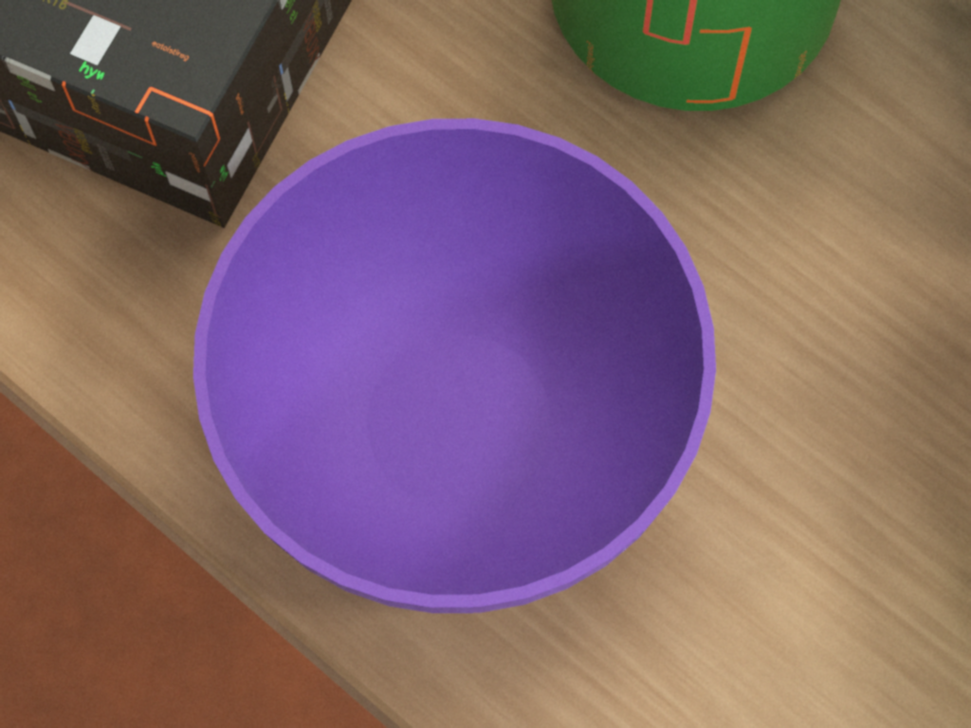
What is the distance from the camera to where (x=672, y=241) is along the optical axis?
0.495m

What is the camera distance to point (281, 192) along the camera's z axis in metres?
0.501

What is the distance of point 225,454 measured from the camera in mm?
478

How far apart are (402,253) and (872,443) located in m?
0.140

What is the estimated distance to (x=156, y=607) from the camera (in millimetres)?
1451

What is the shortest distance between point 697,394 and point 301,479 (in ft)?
0.357

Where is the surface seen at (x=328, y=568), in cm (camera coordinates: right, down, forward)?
(-3.8, 4.9, 46.7)

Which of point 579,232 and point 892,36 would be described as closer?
point 579,232

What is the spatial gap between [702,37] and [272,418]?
6.07 inches

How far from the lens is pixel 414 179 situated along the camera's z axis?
1.720ft

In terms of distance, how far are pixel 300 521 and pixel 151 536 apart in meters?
0.993

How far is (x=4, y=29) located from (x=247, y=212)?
86 millimetres

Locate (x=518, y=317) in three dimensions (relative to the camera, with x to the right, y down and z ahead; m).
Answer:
(0.009, -0.013, 0.544)

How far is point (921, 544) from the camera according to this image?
52.7cm

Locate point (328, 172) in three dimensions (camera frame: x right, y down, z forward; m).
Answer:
(-0.041, -0.050, 0.508)

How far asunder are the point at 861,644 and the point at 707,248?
12.0cm

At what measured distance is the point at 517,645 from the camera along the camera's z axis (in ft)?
1.700

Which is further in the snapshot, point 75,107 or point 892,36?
point 892,36

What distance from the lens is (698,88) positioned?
55.3cm

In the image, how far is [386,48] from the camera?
0.581m
